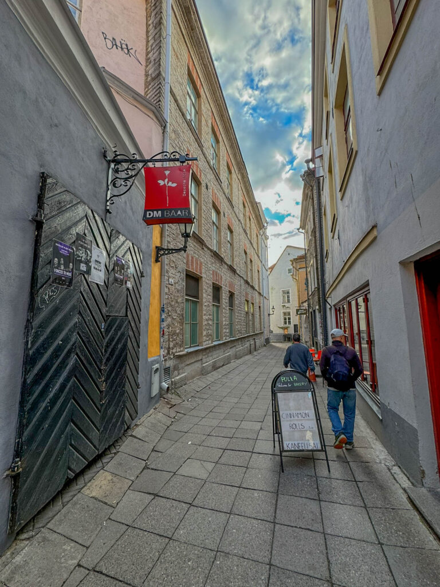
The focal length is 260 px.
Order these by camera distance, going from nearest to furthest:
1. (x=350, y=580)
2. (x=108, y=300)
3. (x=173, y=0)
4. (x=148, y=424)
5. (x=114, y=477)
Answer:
(x=350, y=580) < (x=114, y=477) < (x=108, y=300) < (x=148, y=424) < (x=173, y=0)

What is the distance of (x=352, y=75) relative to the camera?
15.2ft

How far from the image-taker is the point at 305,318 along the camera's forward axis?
88.3ft

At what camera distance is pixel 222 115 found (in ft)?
38.1

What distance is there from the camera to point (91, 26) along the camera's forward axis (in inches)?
225

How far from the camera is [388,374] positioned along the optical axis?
11.0 ft

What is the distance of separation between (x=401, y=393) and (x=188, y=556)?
261cm

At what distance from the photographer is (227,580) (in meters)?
1.82

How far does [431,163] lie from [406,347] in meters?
1.77

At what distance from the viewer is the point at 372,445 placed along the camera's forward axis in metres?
3.66

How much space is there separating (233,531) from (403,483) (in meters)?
1.88

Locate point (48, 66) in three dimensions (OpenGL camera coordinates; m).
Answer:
(-1.70, 2.26, -2.61)

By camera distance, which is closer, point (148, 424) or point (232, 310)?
point (148, 424)

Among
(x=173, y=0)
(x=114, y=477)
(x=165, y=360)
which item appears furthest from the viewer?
(x=173, y=0)

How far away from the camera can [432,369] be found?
8.59 feet

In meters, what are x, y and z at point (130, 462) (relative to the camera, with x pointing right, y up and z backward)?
(-1.15, -2.16, -3.37)

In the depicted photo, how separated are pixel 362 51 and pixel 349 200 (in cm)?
230

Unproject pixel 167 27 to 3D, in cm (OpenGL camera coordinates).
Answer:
(-133, 668, -659)

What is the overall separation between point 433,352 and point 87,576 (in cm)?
348

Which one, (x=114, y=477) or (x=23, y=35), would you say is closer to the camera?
(x=23, y=35)

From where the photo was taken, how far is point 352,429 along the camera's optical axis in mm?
3578

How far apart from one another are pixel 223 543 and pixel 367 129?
17.0 feet

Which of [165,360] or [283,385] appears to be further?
[165,360]
